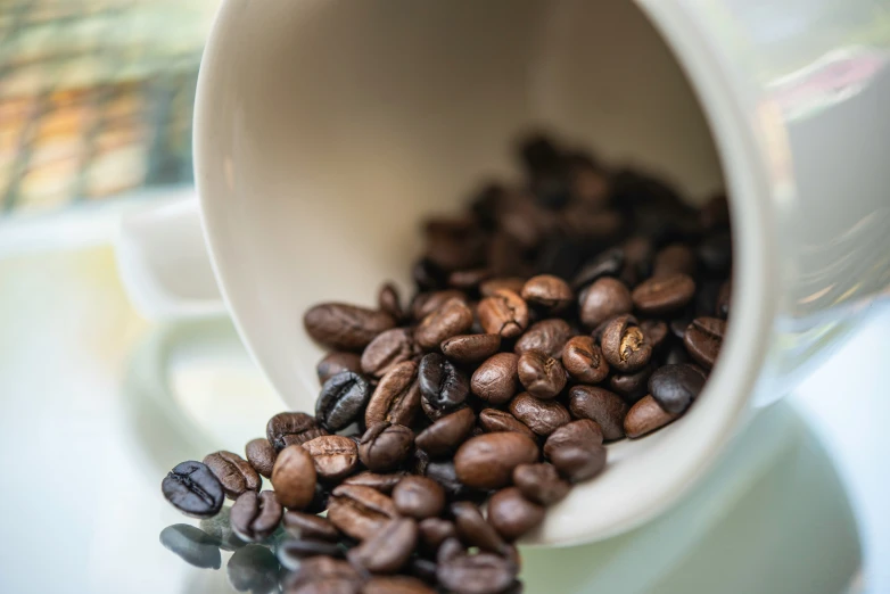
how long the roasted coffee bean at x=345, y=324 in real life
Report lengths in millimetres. ~13 mm
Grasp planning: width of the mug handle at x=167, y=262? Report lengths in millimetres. ~15 mm
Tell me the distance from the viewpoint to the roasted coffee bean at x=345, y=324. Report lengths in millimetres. ~164 mm
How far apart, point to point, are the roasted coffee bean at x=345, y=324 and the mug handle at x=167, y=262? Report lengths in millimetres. ~42 mm
